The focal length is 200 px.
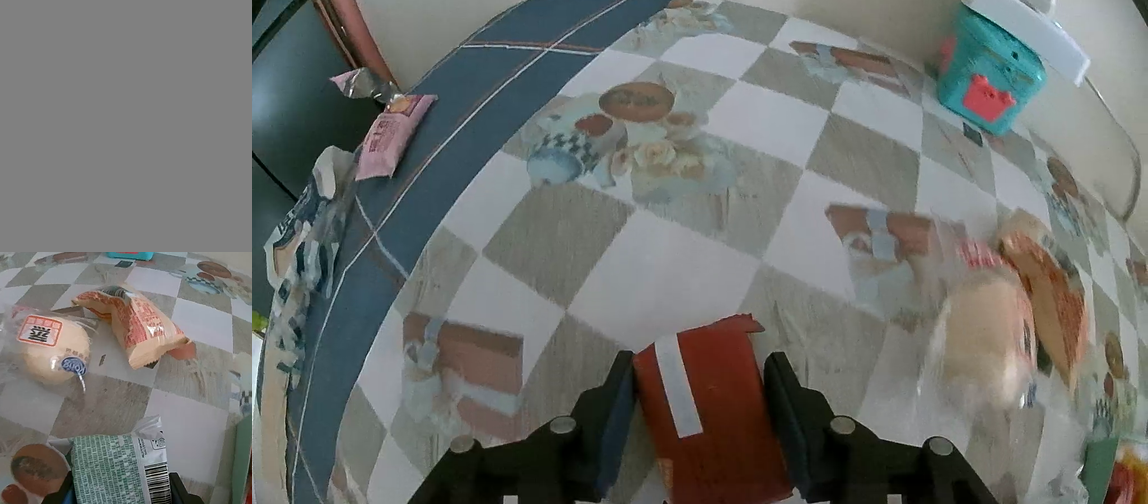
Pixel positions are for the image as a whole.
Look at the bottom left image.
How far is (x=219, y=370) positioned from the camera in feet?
0.56

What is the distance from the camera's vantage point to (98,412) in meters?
0.15

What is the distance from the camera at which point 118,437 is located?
100 millimetres

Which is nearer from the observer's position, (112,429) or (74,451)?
(74,451)

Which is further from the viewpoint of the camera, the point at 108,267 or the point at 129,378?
the point at 108,267

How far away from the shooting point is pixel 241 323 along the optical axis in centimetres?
20.1

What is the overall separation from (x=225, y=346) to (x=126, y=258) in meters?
0.20

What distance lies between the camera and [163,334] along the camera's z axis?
15.1 cm

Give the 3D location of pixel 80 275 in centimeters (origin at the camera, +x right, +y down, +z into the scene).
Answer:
(-6.1, -14.7, 25.5)

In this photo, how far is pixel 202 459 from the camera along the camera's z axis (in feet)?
0.44

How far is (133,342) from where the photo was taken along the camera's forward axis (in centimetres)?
14.4

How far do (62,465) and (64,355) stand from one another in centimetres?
8.1

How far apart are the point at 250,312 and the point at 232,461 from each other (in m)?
0.19

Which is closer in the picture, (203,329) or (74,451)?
(74,451)

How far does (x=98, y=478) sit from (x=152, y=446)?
0.103 feet

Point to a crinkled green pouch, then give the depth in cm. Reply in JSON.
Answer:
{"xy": [117, 484], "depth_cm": 8.8}

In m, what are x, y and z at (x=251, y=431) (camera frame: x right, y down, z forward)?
(0.083, 0.030, 0.112)

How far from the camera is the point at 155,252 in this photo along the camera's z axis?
28.6cm
